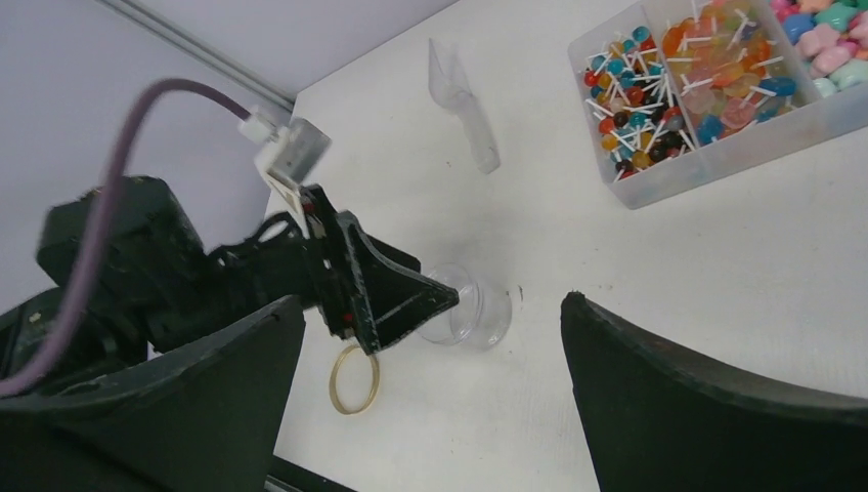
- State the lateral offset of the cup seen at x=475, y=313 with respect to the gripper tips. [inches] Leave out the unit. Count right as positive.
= +1.5
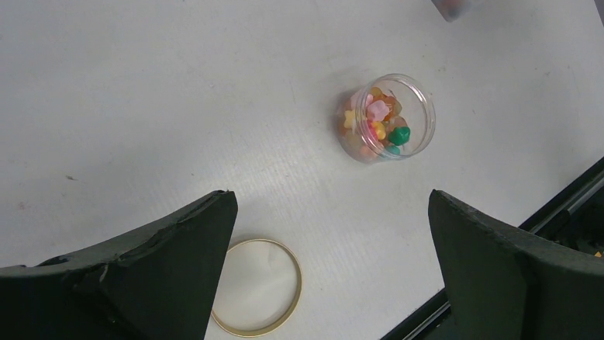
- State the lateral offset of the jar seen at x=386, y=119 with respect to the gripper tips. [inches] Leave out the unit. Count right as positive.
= +2.1
